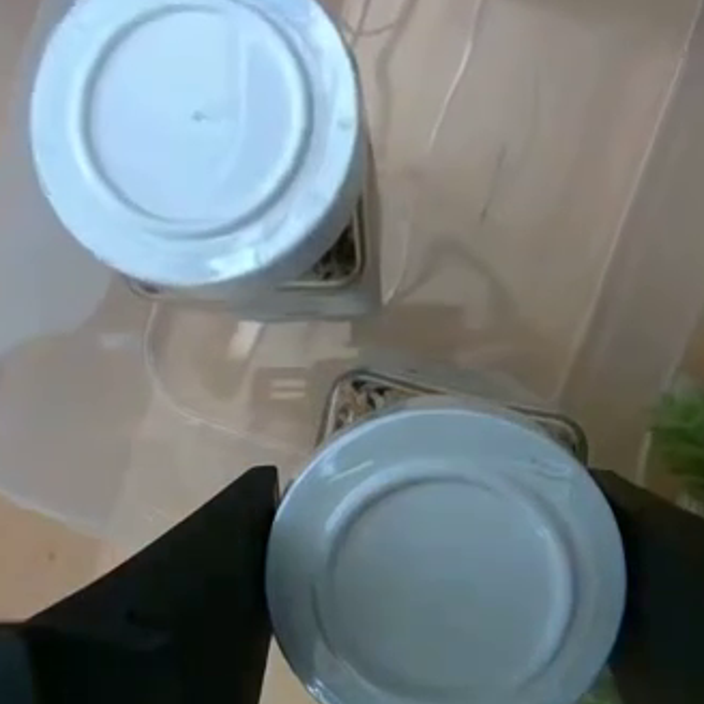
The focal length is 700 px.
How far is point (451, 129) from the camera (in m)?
0.20
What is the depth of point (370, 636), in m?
0.09
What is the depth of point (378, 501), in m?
0.09
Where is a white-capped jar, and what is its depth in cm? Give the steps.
Position in the image: (200, 142)
Endpoints: (33, 154), (370, 154)
Apparent span = 370 − 33 = 337 px
True span ≈ 4.4 cm
Distance = focal length × true span ÷ apparent span = 700 × 4.4 ÷ 337 = 9.1 cm
